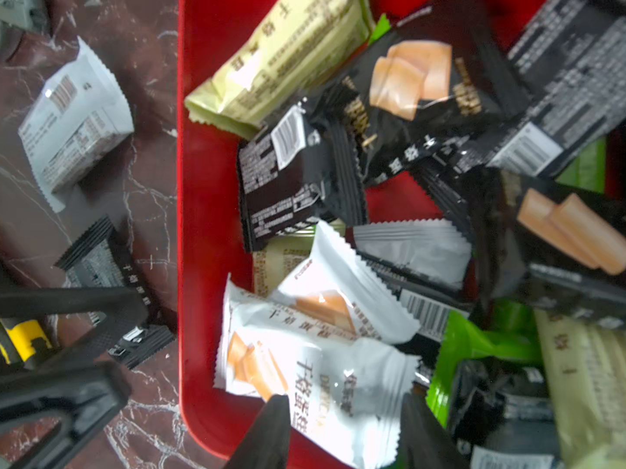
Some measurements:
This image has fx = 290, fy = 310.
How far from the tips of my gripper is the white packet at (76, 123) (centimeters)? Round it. 21 centimeters
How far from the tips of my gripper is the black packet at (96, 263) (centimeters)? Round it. 19 centimeters
